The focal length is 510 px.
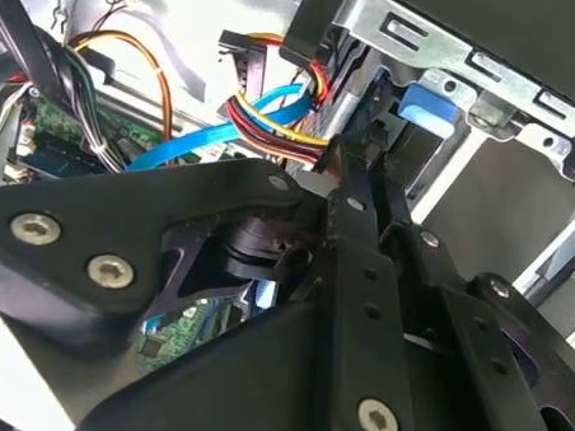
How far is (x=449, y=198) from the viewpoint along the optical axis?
0.950 ft

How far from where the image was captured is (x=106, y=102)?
12.42 inches

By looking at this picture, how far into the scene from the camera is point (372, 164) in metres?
0.155

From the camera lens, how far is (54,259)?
6.9 centimetres

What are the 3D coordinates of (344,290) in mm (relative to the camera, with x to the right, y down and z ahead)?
(9, 12, 83)

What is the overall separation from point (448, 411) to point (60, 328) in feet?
0.189

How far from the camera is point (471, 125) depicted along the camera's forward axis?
0.482ft

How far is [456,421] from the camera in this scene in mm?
76

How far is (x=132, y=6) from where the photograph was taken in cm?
28.6

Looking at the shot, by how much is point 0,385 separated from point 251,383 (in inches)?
1.38

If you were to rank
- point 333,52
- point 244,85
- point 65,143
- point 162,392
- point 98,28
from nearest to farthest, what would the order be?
point 162,392
point 244,85
point 333,52
point 98,28
point 65,143

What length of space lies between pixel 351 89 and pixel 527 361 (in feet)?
0.314

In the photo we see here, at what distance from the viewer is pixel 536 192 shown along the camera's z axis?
0.680ft

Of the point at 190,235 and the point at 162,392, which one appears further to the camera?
the point at 190,235

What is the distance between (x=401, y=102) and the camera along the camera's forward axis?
144 mm

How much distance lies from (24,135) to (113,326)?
290mm

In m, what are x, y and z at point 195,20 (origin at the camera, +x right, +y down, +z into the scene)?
(-0.052, -0.111, 0.290)

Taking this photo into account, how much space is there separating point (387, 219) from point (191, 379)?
0.253 ft

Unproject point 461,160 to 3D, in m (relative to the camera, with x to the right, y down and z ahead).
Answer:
(0.055, -0.017, 0.155)

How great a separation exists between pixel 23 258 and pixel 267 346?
35mm

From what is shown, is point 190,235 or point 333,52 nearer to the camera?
point 190,235

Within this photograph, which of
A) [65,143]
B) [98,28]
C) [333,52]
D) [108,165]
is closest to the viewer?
[333,52]

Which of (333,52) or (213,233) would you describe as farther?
(333,52)
